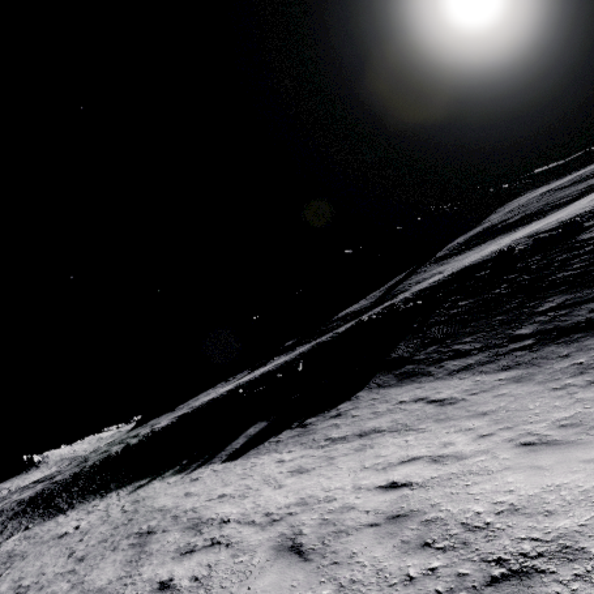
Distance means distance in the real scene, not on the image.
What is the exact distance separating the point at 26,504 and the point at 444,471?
2693cm

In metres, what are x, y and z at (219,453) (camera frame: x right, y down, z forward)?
(-3.21, 6.36, 17.39)

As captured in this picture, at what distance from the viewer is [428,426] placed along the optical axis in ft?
32.4

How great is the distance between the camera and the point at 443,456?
25.3 feet

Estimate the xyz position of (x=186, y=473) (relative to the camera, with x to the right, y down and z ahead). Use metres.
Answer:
(-4.50, 7.02, 17.03)

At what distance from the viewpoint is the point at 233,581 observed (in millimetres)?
6352

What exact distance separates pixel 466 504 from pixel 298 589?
2369 mm

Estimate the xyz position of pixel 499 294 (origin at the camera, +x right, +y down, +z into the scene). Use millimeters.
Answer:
(8269, -159, 17679)

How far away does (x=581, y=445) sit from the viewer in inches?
240

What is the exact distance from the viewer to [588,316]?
11585mm

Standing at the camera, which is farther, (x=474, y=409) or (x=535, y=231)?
(x=535, y=231)

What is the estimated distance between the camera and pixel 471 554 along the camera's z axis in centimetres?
463

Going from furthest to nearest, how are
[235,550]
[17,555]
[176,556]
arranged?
1. [17,555]
2. [176,556]
3. [235,550]

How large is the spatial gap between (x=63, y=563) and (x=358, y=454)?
28.9ft

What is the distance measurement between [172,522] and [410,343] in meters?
11.4

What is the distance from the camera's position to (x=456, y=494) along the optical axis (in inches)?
239

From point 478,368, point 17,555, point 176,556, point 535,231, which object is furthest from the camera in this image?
point 535,231

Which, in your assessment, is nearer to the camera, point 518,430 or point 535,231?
point 518,430

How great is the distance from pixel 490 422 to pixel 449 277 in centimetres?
1799

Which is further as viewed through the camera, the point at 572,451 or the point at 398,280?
the point at 398,280

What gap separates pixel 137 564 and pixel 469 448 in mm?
6986

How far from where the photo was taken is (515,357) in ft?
38.5

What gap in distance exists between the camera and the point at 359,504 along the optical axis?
7.09 m
